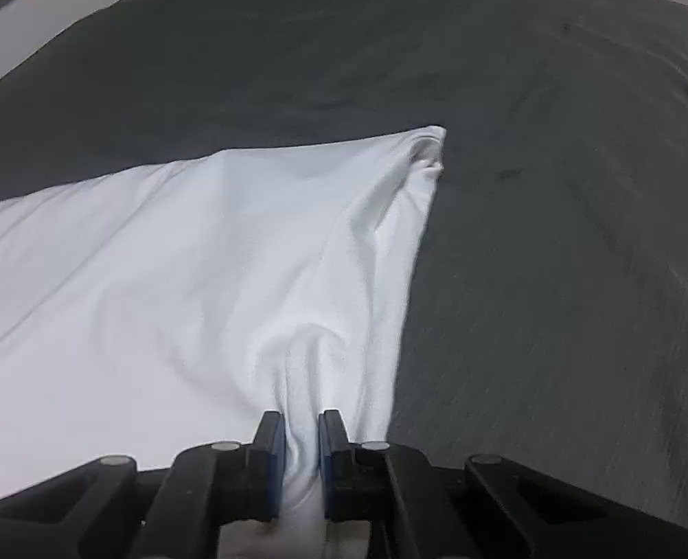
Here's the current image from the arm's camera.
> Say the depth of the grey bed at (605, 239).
Around 0.195 meters
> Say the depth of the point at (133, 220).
Around 0.232 meters
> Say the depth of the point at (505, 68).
Around 0.296 meters
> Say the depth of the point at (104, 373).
Around 0.186 meters
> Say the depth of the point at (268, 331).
Around 0.182 meters
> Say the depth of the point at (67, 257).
Around 0.234 meters
